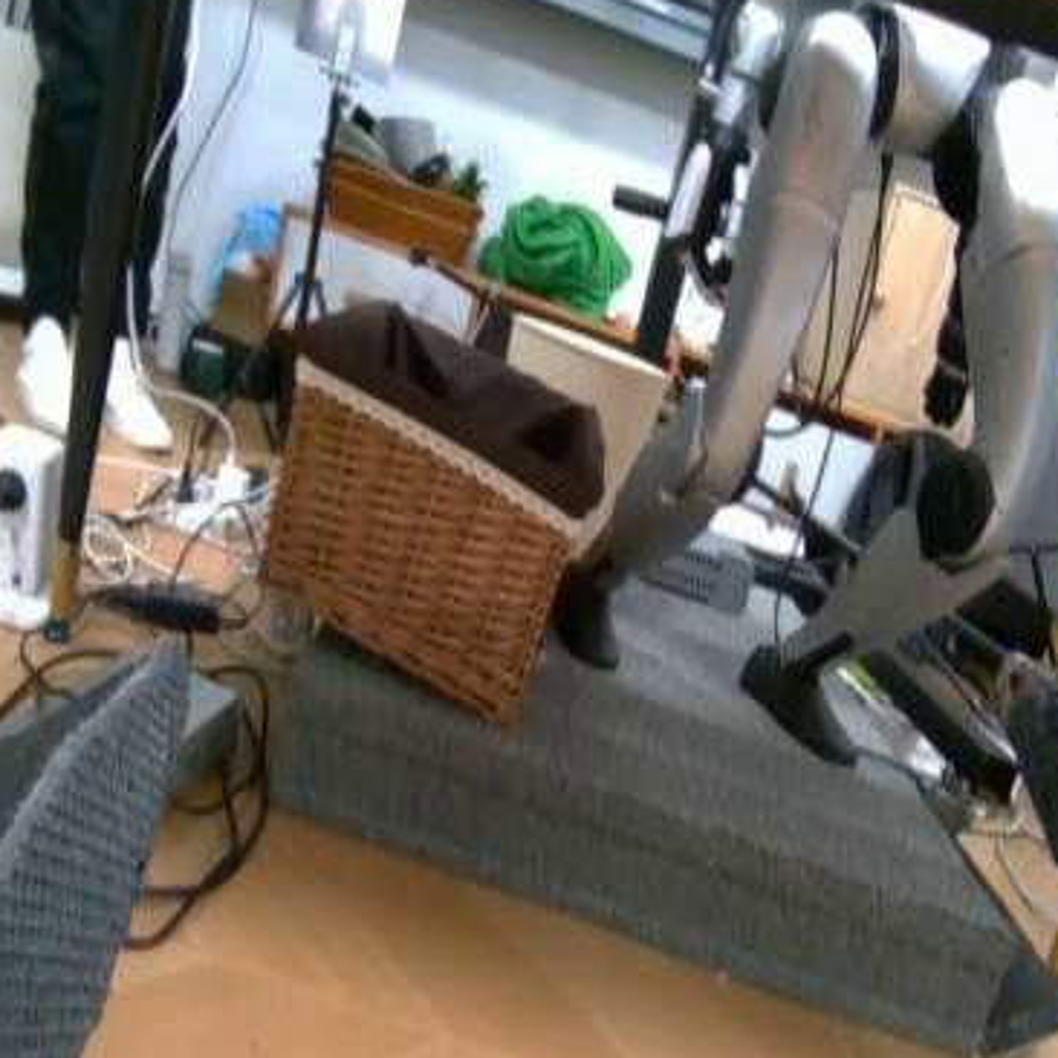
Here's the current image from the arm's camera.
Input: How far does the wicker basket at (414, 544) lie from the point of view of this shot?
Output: approx. 931 millimeters
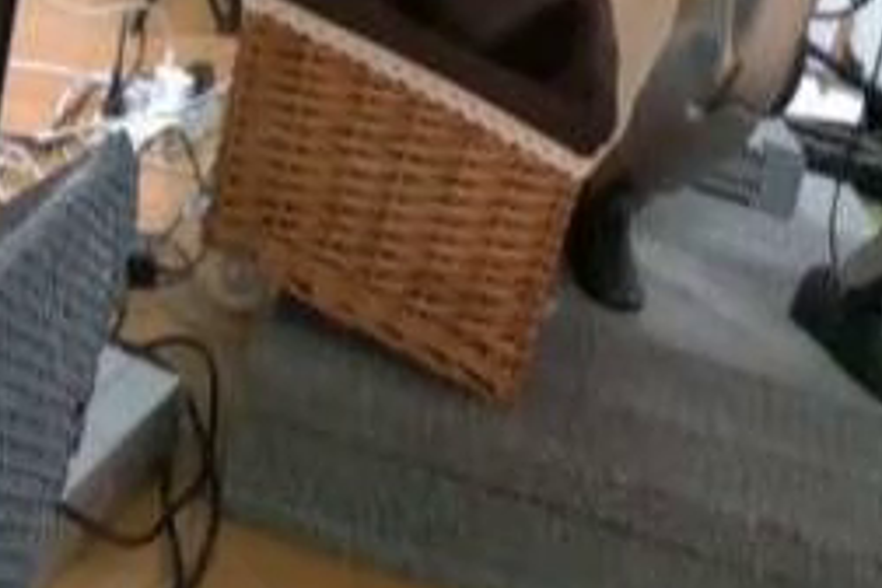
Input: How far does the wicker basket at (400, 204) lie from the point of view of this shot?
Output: approx. 932 millimeters
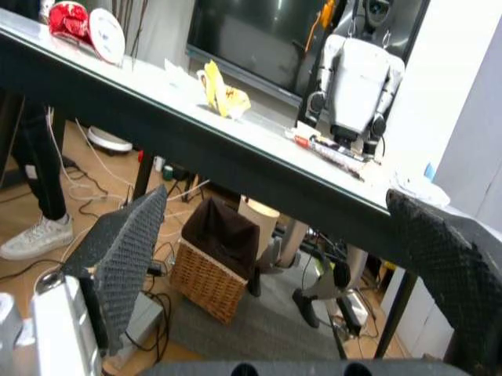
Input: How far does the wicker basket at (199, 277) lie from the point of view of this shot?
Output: approx. 1032 millimeters
